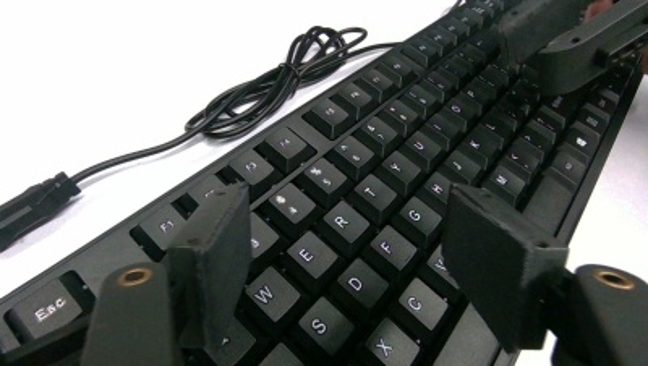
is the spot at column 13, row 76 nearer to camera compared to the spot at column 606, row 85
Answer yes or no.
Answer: yes
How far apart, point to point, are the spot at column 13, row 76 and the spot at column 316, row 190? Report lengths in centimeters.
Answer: 16.5 cm
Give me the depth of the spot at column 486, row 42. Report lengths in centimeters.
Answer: 22.7 cm
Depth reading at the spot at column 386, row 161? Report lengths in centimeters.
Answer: 15.2 cm
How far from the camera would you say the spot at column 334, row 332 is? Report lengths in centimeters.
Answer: 10.8 cm
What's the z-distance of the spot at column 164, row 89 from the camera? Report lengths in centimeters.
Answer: 18.4 cm
